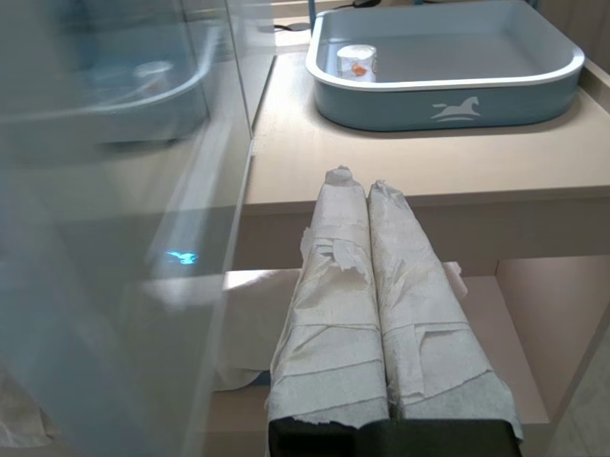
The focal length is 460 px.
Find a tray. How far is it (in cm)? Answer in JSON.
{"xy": [479, 65], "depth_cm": 69.6}
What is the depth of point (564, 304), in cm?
70.5
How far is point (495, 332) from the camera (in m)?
0.910
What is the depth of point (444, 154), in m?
0.508
